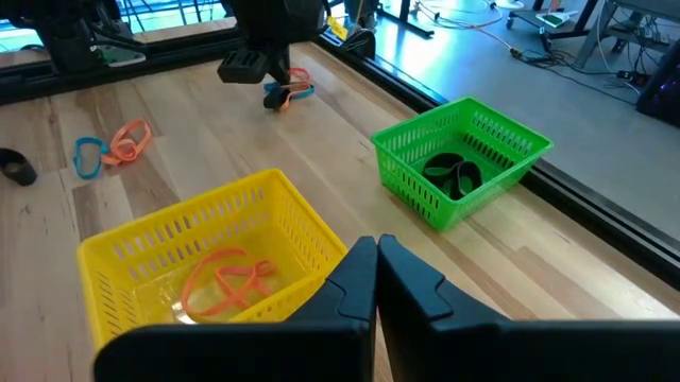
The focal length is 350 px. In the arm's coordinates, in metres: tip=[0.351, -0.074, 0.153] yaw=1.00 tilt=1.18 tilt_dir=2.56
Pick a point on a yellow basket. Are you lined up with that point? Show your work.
Yellow basket: at (253, 215)
Going straight down, the gripper lands: below the picture
Gap right in the picture: about -0.090 m
Gap up in the picture: about 0.140 m
Picture right, in the arm's axes = (cos(yaw), sin(yaw)) = (cos(1.00), sin(1.00)) = (0.540, 0.841)
Picture up, in the arm's axes = (-sin(yaw), cos(yaw)) = (-0.841, 0.540)
Move = gap right * picture right + gap up * picture up = -0.090 * (0.540, 0.841) + 0.140 * (-0.841, 0.540) = (-0.166, 0.000) m
Goal = tip + move = (0.351, -0.074) + (-0.166, 0.000) = (0.185, -0.074) m
Distance to move = sqrt((-0.166)^2 + 0.000^2) = 0.166 m
Lined up (within 0.02 m)? 0.166 >= 0.02, so no
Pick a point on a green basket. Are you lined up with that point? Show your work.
Green basket: at (463, 128)
Going straight down, the gripper lands: below the picture
Gap right in the picture: about 0.131 m
Gap up in the picture: about 0.285 m
Picture right, in the arm's axes = (cos(yaw), sin(yaw)) = (cos(1.00), sin(1.00)) = (0.540, 0.841)
Picture up, in the arm's axes = (-sin(yaw), cos(yaw)) = (-0.841, 0.540)
Move = gap right * picture right + gap up * picture up = 0.131 * (0.540, 0.841) + 0.285 * (-0.841, 0.540) = (-0.169, 0.264) m
Goal = tip + move = (0.351, -0.074) + (-0.169, 0.264) = (0.182, 0.190) m
Distance to move = sqrt((-0.169)^2 + 0.264^2) = 0.313 m
Lined up (within 0.02 m)? 0.313 >= 0.02, so no
